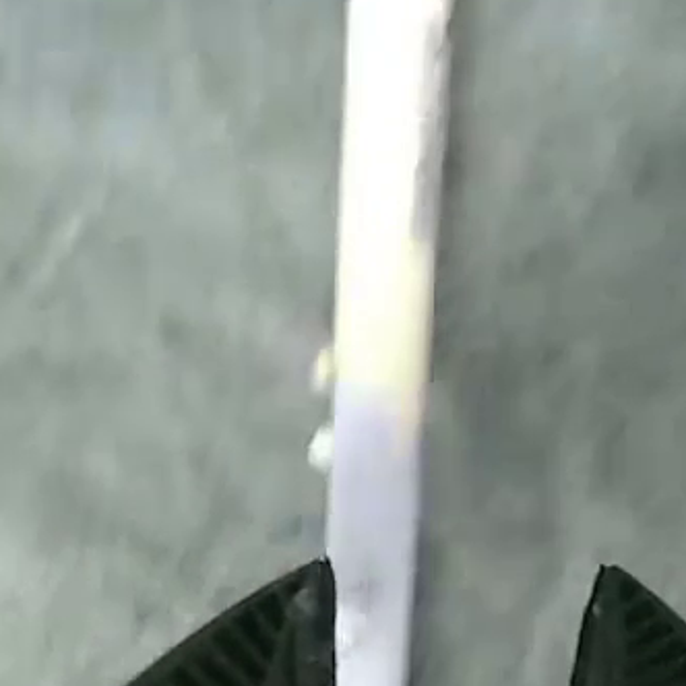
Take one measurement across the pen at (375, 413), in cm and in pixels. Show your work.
Actual span ~ 1.2 cm
Opposite edges: (331, 411), (421, 417)
Span in pixels = sqrt((421 - 331)**2 + (417 - 411)**2) = 90 px
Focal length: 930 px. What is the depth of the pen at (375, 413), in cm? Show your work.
Distance = focal length * actual span / span in pixels = 930 * 1.2 / 90 = 12.4 cm
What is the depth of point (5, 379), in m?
0.130
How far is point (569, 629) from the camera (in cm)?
14.3
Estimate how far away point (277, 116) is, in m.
0.122
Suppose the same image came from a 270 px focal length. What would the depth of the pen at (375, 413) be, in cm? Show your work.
Distance = focal length * actual span / span in pixels = 270 * 1.2 / 90 = 3.6 cm
